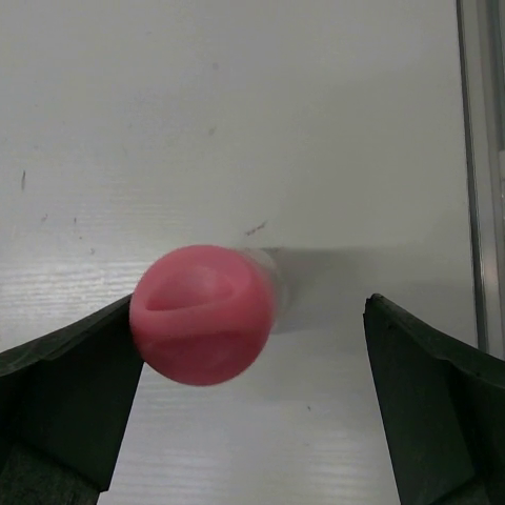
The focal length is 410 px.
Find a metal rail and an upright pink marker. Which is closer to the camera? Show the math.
Metal rail: at (495, 178), depth ≈ 24.0 cm
Upright pink marker: at (202, 315), depth ≈ 11.2 cm
Compare the depths: 11.2 < 24.0
Answer: upright pink marker
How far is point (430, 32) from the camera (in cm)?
24.0
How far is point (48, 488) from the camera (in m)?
0.084
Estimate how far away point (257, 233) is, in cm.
24.0
